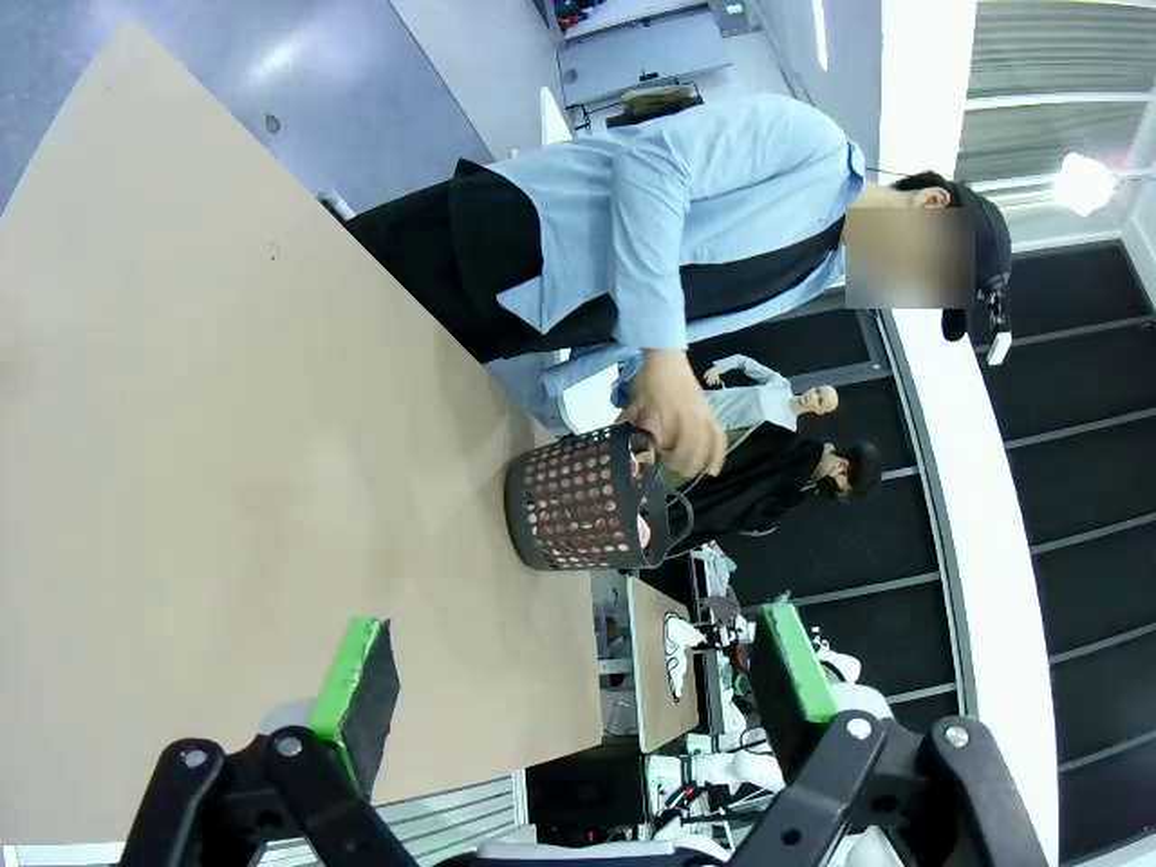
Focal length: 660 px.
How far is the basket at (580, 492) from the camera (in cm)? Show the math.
True span: about 20.4 cm
Opposite edges: (596, 431), (600, 566)
Apparent span = sqrt((600 - 596)^2 + (566 - 431)^2) = 135 px
Depth = focal length * true span / apparent span = 660 * 20.4 / 135 = 99.7 cm
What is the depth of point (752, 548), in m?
5.017
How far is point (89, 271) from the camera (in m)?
0.344
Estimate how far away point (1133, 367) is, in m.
3.924
